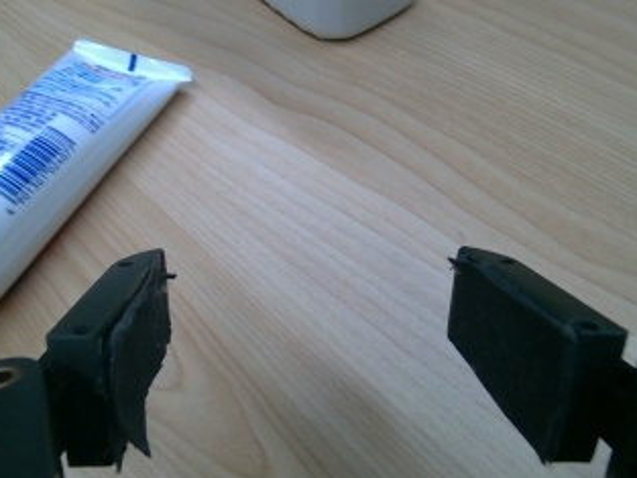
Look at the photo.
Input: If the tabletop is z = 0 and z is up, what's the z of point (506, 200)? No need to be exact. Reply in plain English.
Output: Point (506, 200) is 0 millimetres above the tabletop.
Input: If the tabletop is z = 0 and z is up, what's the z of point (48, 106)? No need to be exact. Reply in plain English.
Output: Relative to the tabletop, the height of point (48, 106) is 26 millimetres.
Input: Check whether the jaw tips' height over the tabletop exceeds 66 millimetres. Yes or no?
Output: No.
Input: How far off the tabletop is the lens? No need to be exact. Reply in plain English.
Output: The camera is 141 millimetres above the tabletop.
